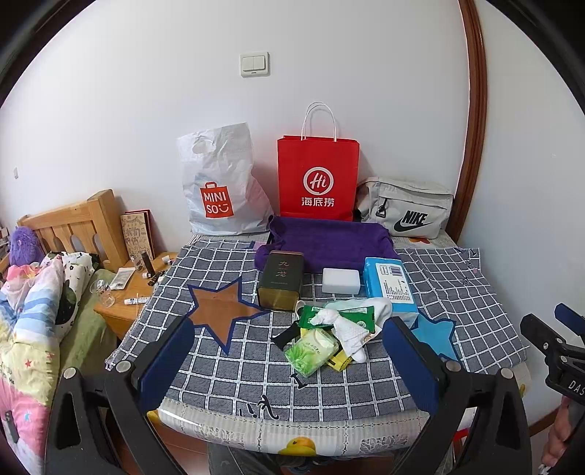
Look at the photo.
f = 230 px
Estimate, in the real 3D scene, the distance from point 165,342 to point 333,274. Give it in centimeters. Answer: 42.5
What's the depth to point 165,342 (centimeters)? Answer: 7.9
what depth is point 402,367 at
Give it in centimeters. Answer: 8.4
